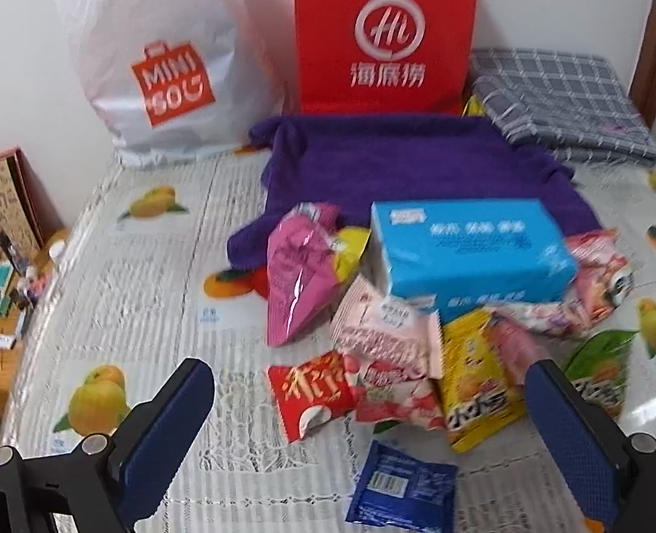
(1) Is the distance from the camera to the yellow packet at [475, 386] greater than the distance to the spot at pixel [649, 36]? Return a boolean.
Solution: false
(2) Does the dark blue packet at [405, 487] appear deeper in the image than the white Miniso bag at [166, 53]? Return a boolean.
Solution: false
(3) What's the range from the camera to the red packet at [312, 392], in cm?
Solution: 22.8
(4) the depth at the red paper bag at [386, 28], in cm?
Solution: 39.3
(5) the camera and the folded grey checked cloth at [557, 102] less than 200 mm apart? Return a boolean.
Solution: false
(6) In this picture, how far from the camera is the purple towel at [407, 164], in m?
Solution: 0.444
